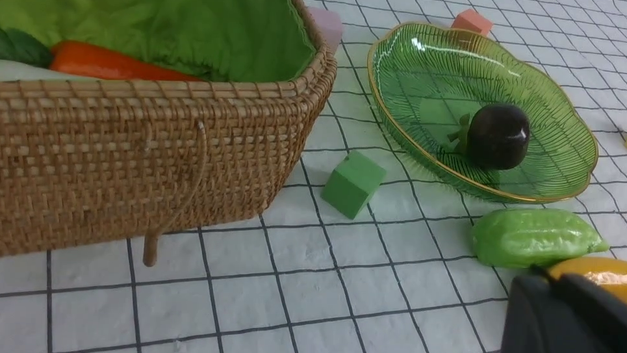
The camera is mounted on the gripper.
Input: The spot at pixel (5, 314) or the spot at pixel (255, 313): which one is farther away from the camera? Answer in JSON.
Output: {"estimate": "spot at pixel (255, 313)"}
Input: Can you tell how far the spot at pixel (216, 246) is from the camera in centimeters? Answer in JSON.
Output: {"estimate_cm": 41}
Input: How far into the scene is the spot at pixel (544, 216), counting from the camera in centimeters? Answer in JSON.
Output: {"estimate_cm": 49}
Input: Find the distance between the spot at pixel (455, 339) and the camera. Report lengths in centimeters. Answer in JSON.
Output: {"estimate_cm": 42}
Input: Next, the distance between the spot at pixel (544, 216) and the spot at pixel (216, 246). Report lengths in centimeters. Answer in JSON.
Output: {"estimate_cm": 27}
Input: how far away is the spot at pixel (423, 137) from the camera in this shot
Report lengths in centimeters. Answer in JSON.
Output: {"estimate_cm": 56}
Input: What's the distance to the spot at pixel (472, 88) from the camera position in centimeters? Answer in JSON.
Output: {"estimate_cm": 63}
